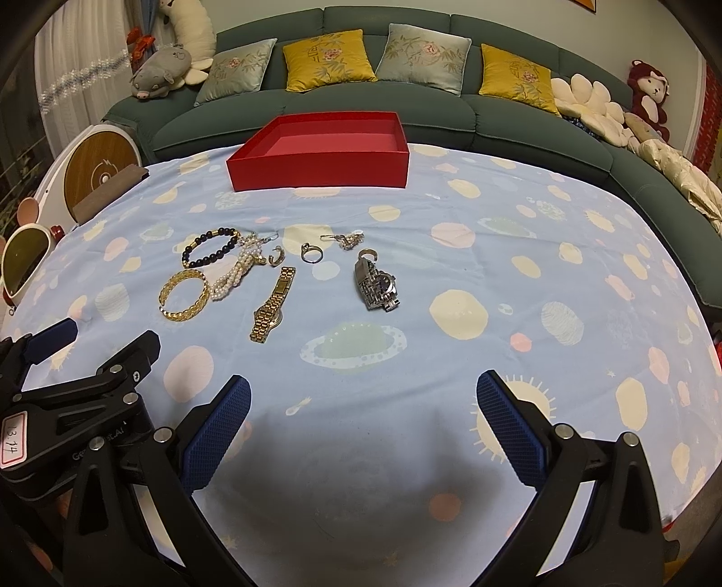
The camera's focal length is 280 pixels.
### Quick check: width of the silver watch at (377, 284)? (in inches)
1.2 in

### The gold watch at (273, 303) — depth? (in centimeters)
21.6 cm

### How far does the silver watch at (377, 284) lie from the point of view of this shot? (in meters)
0.218 m

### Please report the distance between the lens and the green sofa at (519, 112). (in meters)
0.796 m

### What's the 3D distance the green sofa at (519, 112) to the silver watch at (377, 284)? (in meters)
1.102 m

